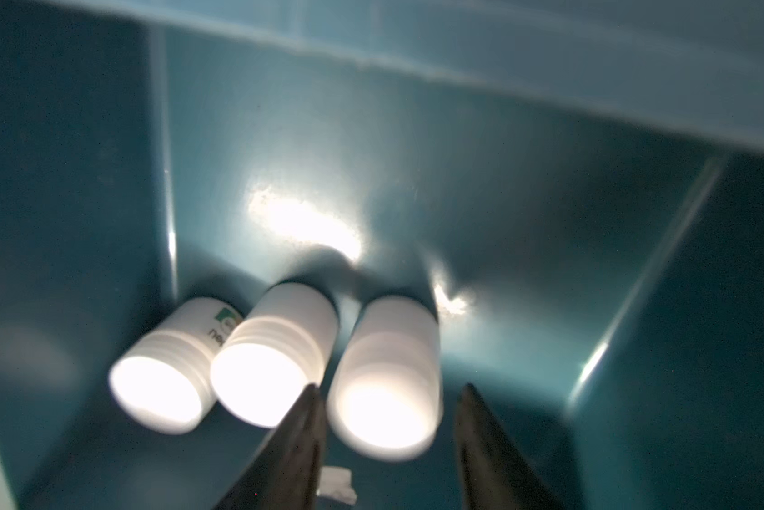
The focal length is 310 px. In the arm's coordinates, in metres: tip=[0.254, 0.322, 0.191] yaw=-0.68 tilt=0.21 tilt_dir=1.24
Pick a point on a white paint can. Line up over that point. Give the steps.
White paint can: pixel (387, 379)
Spot straight below the gripper: (386, 405)
Offset right in the picture: about 0.000 m
Offset up in the picture: about 0.009 m
Picture right, in the arm's axes = (cos(yaw), sin(yaw)) = (cos(-0.68), sin(-0.68)) = (0.778, -0.629)
Picture up, in the arm's axes = (-sin(yaw), cos(yaw)) = (0.629, 0.778)
Move = offset right * picture right + offset up * picture up = 0.000 * (0.778, -0.629) + 0.009 * (0.629, 0.778) = (0.006, 0.007) m
New position = tip + move = (0.254, 0.322) + (0.006, 0.007) = (0.260, 0.329) m
Length of the move = sqrt(0.006^2 + 0.007^2) = 0.009 m
Lined up before the move (within 0.02 m)? 0.009 < 0.02, so yes
